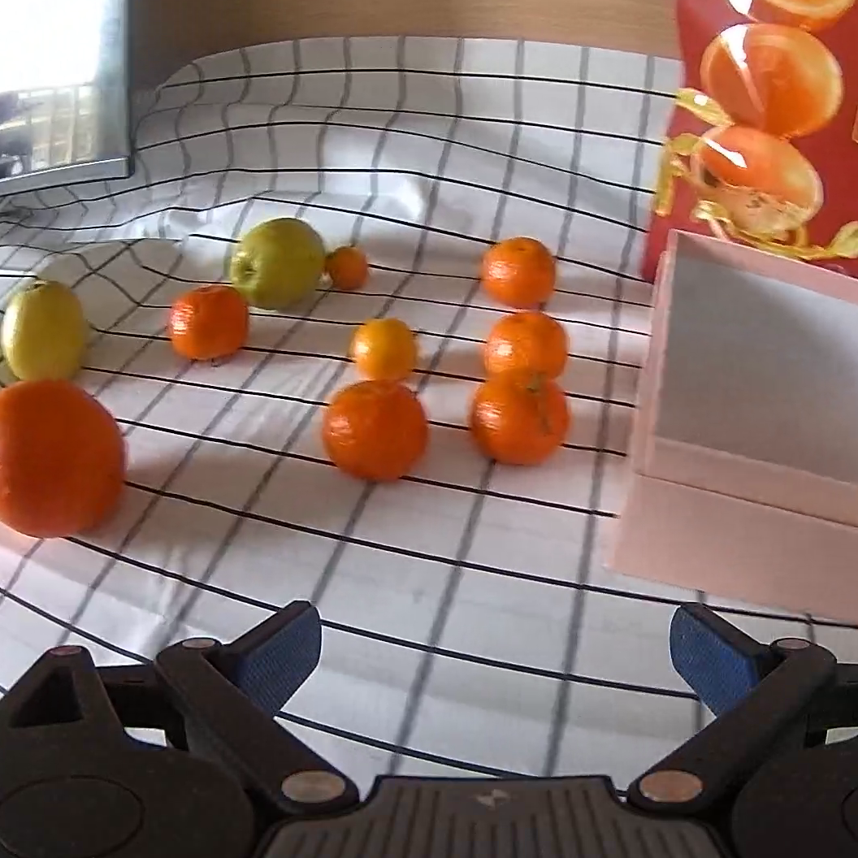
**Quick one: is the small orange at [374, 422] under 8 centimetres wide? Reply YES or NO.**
YES.

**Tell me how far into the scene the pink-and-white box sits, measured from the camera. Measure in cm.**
The depth is 28 centimetres.

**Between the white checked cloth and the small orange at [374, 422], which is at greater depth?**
The small orange.

